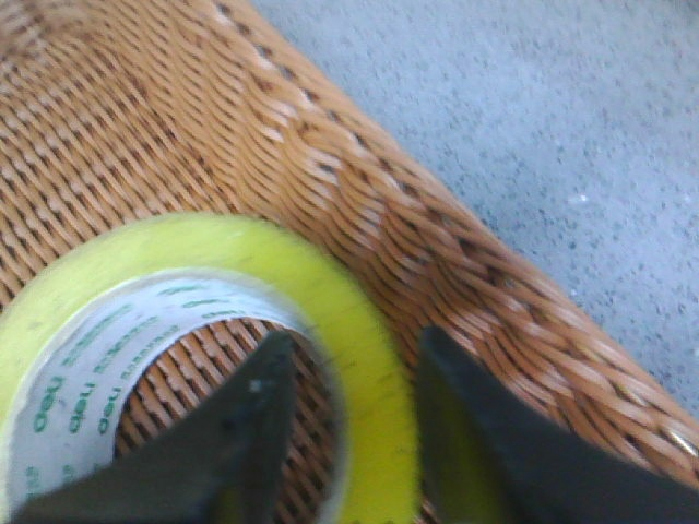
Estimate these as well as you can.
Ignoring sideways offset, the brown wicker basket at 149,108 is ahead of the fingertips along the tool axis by 13 centimeters.
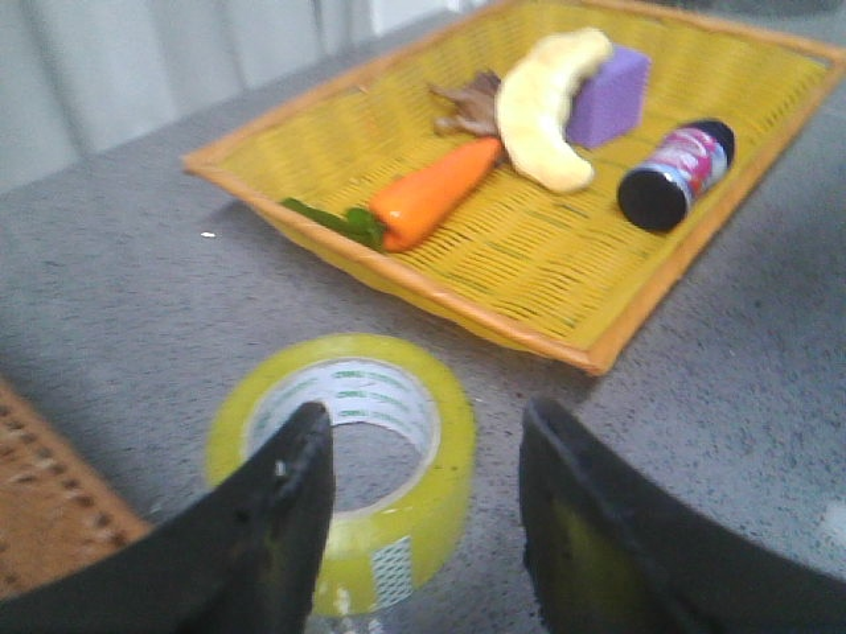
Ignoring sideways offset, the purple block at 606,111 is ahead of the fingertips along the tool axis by 42 centimeters.
